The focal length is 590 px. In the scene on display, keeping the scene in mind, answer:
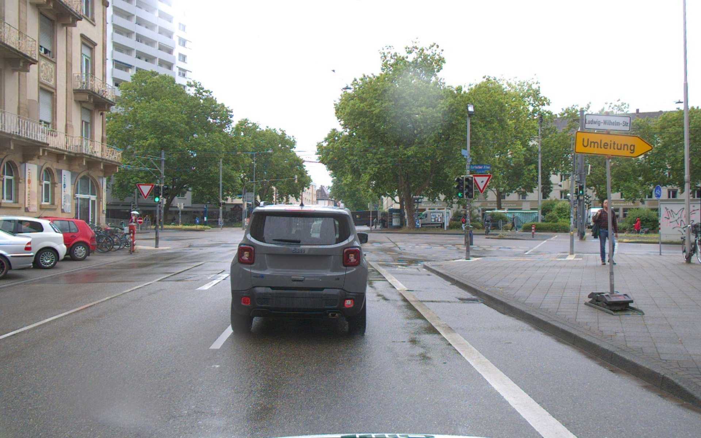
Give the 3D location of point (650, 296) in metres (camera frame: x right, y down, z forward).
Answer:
(5.12, 1.34, 10.26)

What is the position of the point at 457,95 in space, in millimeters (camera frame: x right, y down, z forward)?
(10933, -12324, 63537)

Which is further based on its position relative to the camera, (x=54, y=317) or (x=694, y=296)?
(x=694, y=296)

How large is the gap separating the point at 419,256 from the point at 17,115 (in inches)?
772

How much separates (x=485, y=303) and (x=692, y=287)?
3986 mm

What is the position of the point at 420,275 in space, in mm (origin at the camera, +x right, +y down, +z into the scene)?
(1782, 1588, 16462)

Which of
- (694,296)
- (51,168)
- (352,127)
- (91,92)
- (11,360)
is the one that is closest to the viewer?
(11,360)

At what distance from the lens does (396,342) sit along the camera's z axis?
7296 millimetres

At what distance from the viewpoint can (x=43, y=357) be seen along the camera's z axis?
21.4 ft

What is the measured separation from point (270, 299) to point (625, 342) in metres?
4.15

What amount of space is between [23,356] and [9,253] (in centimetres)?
992

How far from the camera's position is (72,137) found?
32694mm

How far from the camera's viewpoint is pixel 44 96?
99.8 ft

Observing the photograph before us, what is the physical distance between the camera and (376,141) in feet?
215

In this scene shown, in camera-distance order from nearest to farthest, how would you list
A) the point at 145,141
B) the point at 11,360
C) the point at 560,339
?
1. the point at 11,360
2. the point at 560,339
3. the point at 145,141

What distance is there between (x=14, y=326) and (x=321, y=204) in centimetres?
503

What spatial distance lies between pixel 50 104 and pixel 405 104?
41.0 m

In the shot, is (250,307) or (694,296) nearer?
(250,307)

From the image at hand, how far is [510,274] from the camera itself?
1516 cm

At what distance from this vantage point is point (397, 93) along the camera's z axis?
6523 centimetres

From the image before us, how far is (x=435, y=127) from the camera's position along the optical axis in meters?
63.3

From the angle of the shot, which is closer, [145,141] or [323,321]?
[323,321]

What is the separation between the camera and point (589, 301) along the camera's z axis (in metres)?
9.77
